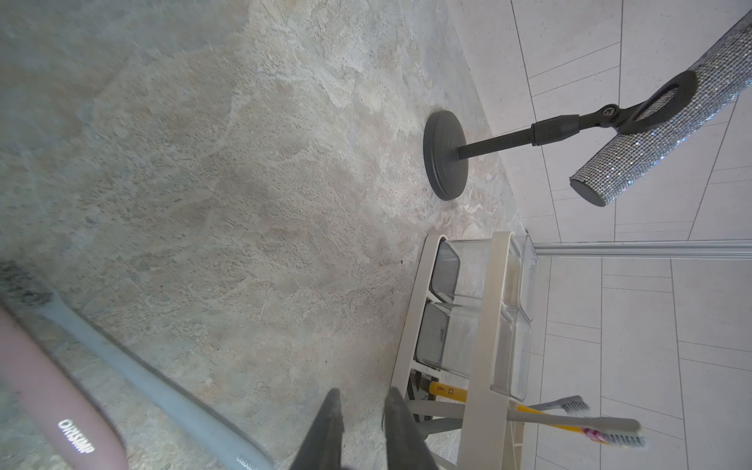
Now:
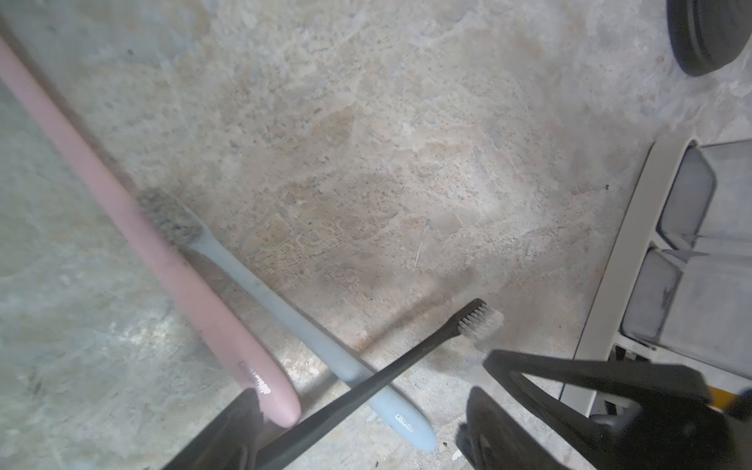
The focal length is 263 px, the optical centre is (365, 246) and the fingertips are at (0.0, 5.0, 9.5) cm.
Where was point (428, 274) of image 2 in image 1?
[271, 325]
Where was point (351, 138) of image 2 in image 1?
[207, 222]
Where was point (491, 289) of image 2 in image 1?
[324, 334]
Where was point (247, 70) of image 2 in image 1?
[113, 166]
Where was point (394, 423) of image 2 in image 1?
[235, 466]
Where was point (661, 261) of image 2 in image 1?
[436, 309]
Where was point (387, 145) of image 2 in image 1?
[238, 228]
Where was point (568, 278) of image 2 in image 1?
[382, 323]
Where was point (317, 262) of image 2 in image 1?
[166, 319]
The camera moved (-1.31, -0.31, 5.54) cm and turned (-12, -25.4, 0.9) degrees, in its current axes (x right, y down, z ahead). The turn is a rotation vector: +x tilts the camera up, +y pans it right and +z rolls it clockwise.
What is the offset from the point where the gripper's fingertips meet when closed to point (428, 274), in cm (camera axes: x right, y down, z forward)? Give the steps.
In image 1: (271, 325)
Lens distortion: small
Corrected for the turn = (271, 325) rotated by (12, 25.4, -0.9) degrees = (394, 265)
Shift in x = 394 − 428 = -34 px
Pixels from centre = 394 − 365 = 29 px
Depth = (focal length × move right − pixels from centre × move ahead) ÷ shift = (263 × (-1.31) − 29 × 5.54) ÷ (-34) = (-344.53 − 160.66) ÷ (-34) = -505.19 ÷ (-34) = 14.9 cm
Right of the camera = (x − centre x) × depth ÷ focal length = (428 − 365) × 14.9 ÷ 263 = 3.6 cm
Down from the camera = (y − centre y) × depth ÷ focal length = (274 − 246) × 14.9 ÷ 263 = 1.6 cm
From the fingertips = (right, down, depth) − fingertips = (3.6, 1.6, 14.9) − (0.0, 5.0, 9.5) = (3.6, -3.4, 5.4) cm
Would the fingertips close on that exact spot? no
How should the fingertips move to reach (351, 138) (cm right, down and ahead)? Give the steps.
In image 1: (207, 222)
Lens distortion: small, but non-square pixels can throw off triangulation
Depth ≈ 11.4 cm
Right of the camera ≈ -0.6 cm
Down from the camera ≈ -4.4 cm
From the fingertips = (right, down, depth) − fingertips = (-0.6, -4.4, 11.4) − (0.0, 5.0, 9.5) = (-0.6, -9.4, 1.9) cm
Would the fingertips close on that exact spot? no
